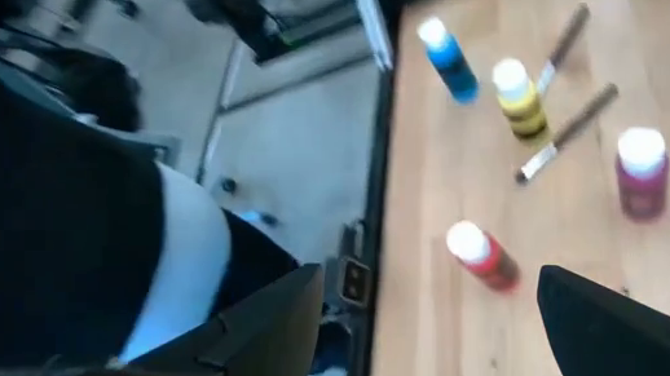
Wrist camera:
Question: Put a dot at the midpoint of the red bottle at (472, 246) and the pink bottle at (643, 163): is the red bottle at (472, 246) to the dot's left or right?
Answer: left

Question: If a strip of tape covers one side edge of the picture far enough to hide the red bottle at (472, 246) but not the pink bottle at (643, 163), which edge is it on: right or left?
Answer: left

